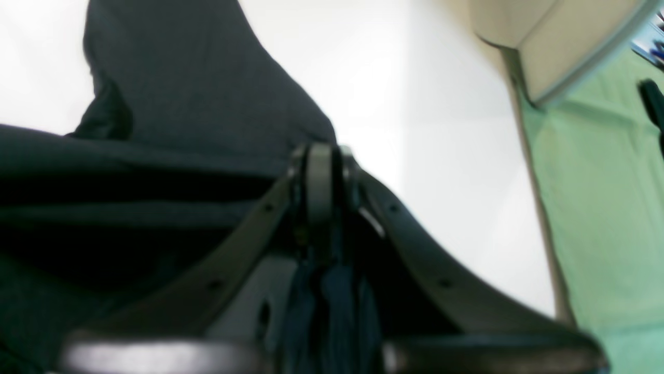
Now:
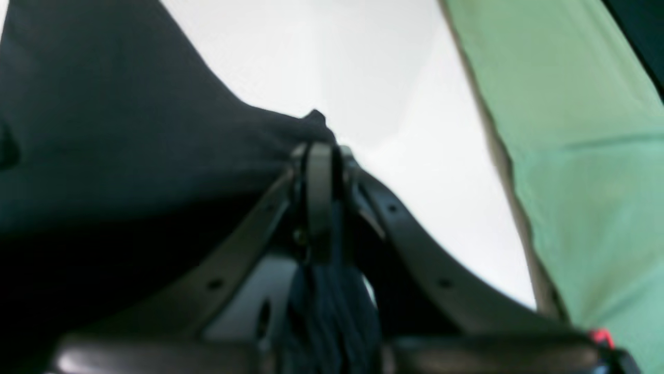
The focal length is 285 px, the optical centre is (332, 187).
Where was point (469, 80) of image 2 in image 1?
[545, 239]
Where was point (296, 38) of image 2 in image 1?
[389, 154]
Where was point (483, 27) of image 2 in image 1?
[565, 186]
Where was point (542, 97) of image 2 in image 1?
[613, 278]
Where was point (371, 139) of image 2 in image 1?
hidden
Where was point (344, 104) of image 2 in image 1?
hidden
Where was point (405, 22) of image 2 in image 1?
[491, 161]
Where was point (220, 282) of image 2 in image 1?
on the gripper
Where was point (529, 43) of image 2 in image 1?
[607, 215]
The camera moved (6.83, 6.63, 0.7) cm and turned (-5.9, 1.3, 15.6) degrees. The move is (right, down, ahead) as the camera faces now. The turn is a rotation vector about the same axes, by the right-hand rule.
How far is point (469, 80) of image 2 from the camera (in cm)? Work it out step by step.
Same point in image 1: (545, 239)
Lens distortion: small
Corrected for the turn = (545, 239) rotated by (5.9, -1.3, -15.6) degrees = (537, 152)
Shift in y = 152 − 80 = 72 px
Pixels from centre = 152 − 187 = -35 px
Depth = (focal length × move down − pixels from centre × move ahead) ÷ shift = (285 × 6.63 − (-35) × 0.7) ÷ 72 = (1889.55 − (-24.5)) ÷ 72 = 1914.05 ÷ 72 = 26.6 cm
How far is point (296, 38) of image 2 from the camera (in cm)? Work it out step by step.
Same point in image 1: (389, 154)
Lens distortion: small
Corrected for the turn = (389, 154) rotated by (5.9, -1.3, -15.6) degrees = (368, 111)
Shift in y = 111 − 38 = 73 px
Pixels from centre = 111 − 187 = -76 px
Depth = (focal length × move down − pixels from centre × move ahead) ÷ shift = (285 × 6.63 − (-76) × 0.7) ÷ 73 = (1889.55 − (-53.2)) ÷ 73 = 1942.75 ÷ 73 = 26.6 cm
